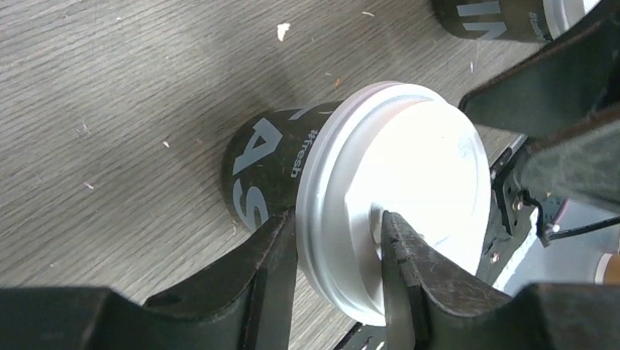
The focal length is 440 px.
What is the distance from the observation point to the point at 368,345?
0.307m

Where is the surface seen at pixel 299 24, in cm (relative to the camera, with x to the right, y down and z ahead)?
(-0.5, -8.0, 23.1)

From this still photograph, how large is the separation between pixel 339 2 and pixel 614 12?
0.450ft

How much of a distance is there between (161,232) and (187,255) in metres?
0.018

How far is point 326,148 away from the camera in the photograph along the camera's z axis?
13.3 cm

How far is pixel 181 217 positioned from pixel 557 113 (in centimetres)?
18.8

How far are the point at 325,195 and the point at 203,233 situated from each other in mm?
102

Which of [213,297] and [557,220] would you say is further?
[557,220]

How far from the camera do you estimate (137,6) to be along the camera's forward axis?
181 millimetres

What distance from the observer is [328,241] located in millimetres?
132

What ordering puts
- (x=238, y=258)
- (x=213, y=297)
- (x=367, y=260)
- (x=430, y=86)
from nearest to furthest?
(x=213, y=297) < (x=238, y=258) < (x=367, y=260) < (x=430, y=86)

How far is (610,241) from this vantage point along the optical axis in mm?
657

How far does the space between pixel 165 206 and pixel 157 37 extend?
2.87 inches

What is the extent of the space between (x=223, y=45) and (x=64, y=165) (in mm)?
85

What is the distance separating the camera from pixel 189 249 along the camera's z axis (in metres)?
0.211

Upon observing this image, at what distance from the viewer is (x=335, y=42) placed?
24.9cm

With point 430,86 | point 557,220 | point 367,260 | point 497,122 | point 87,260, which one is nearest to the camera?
point 367,260

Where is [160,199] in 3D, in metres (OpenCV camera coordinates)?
(-0.066, 0.011, 0.199)

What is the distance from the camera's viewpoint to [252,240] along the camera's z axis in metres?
0.114

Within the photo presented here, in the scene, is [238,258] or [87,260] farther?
[87,260]

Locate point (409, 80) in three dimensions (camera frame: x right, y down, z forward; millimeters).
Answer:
(68, -65, 294)

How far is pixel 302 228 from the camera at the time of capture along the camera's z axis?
135 millimetres

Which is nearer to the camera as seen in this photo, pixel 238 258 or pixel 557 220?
pixel 238 258
